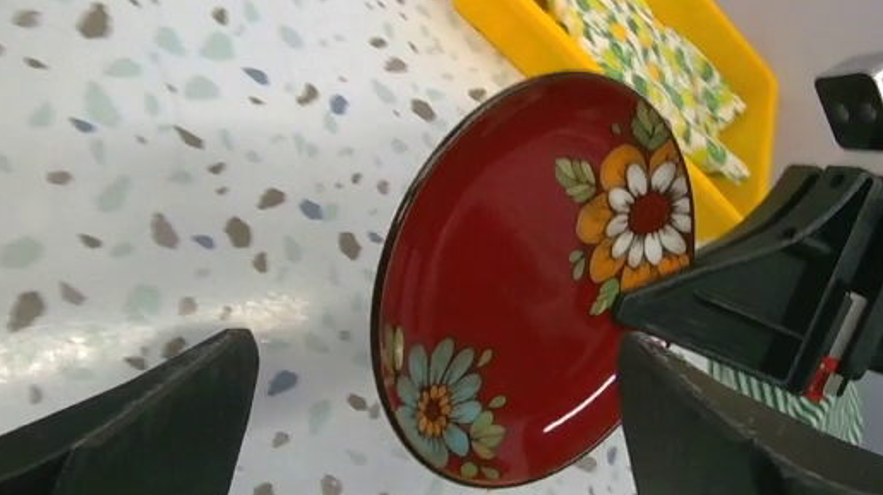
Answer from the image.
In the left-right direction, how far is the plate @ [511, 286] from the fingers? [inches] Right: 0.9 inches
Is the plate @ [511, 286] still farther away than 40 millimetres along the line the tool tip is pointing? Yes
